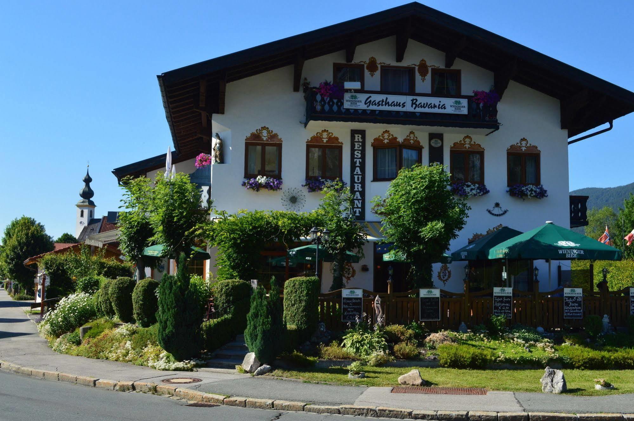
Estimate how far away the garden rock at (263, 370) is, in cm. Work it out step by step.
Endpoints: (253, 374), (270, 366)
True size: about 40.3 cm
Size in pixels = sqrt((270 - 253)^2 + (374 - 366)^2) = 19 px
Focal length: about 640 px
Distance from the camera = focal length * true size / size in pixels = 640 * 40.3 / 19 = 1357.5 cm
